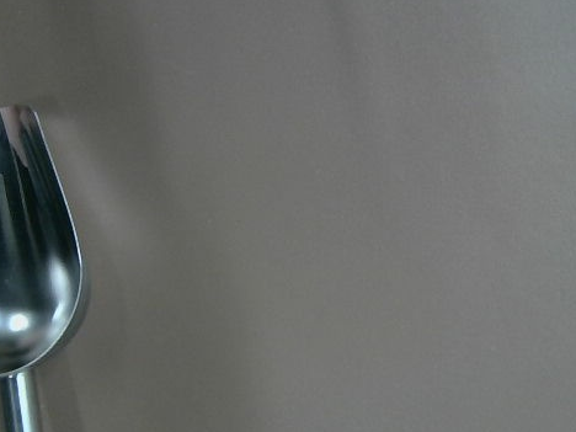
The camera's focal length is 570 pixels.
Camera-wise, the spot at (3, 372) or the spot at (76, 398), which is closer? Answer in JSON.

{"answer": "spot at (3, 372)"}

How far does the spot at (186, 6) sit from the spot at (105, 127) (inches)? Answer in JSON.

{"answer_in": 3.3}

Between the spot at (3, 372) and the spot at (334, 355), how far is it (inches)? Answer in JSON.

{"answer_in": 6.9}

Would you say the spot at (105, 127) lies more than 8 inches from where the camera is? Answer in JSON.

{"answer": true}

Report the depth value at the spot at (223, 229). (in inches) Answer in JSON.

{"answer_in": 12.9}

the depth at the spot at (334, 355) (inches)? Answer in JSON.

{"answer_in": 12.8}

